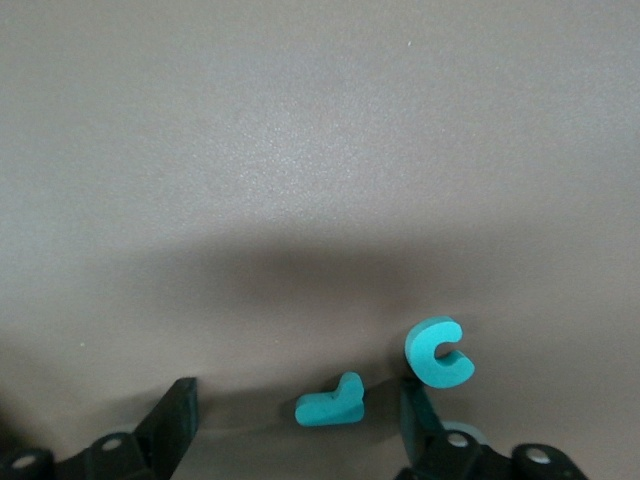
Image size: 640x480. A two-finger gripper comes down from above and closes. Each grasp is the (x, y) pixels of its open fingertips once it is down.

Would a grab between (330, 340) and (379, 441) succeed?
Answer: Yes

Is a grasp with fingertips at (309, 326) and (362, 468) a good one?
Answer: Yes

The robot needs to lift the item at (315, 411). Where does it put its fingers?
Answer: [[309, 359], [354, 445]]

